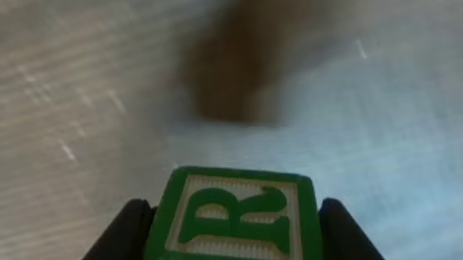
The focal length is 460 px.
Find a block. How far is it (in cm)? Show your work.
Position in the image: (235, 255)
Edges: (148, 243), (321, 243)
Span in the image = 321 - 148 = 173 px
Physical span: about 2.9 cm
Depth = focal length * physical span / span in the image = 460 * 2.9 / 173 = 7.7 cm
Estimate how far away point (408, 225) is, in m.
0.136
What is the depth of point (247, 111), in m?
0.131
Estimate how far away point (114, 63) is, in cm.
13.1
